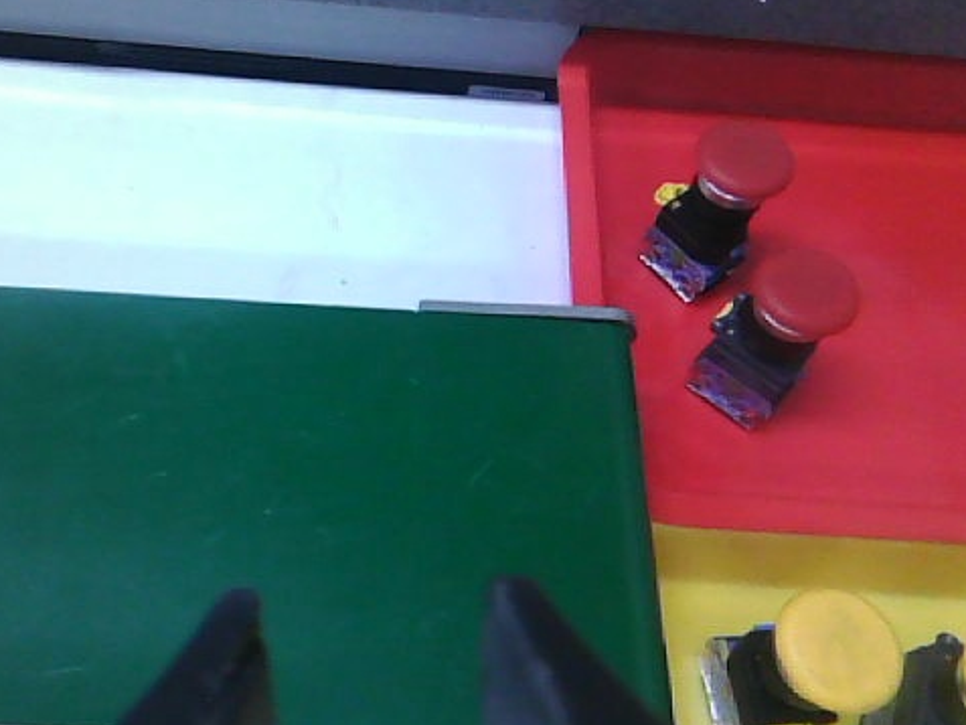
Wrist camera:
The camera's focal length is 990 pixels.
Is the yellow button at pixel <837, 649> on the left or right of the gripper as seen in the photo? right
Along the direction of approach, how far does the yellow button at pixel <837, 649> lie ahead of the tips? 15.5 centimetres
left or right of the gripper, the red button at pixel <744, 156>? right
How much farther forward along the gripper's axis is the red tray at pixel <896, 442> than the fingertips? 28.6 centimetres
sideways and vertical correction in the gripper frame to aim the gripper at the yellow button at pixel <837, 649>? right 13.4 centimetres, down 10.6 centimetres
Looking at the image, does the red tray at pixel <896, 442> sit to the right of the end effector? yes
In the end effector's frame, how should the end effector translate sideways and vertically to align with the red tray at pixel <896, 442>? right 21.2 centimetres, down 9.6 centimetres
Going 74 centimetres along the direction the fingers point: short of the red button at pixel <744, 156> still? no
